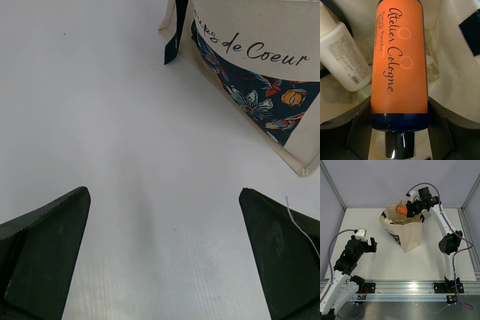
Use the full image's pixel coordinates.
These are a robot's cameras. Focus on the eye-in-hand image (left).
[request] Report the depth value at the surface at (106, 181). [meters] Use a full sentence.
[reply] From where the picture was taken, the surface at (106, 181) is about 0.355 meters away.
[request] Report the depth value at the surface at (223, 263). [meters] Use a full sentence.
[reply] From where the picture was taken, the surface at (223, 263) is about 0.330 meters away.
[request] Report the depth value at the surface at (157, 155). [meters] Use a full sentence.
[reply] From where the picture was taken, the surface at (157, 155) is about 0.371 meters away.
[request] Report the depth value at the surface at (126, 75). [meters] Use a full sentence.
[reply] From where the picture was taken, the surface at (126, 75) is about 0.411 meters away.
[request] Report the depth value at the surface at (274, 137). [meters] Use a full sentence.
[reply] From where the picture was taken, the surface at (274, 137) is about 0.352 meters away.
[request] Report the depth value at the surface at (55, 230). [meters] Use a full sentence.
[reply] From where the picture was taken, the surface at (55, 230) is about 0.107 meters away.
